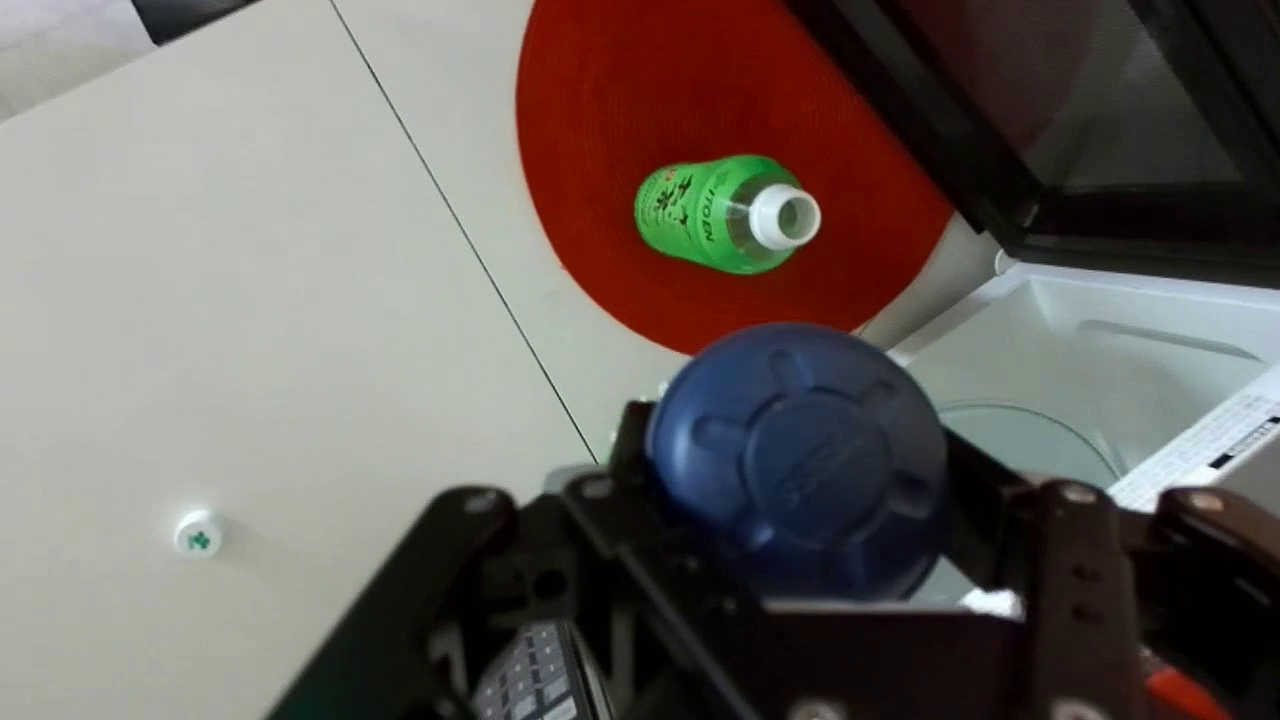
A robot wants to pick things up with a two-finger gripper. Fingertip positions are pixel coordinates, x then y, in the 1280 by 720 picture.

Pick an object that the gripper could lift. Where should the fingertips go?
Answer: [[756, 282], [762, 148]]

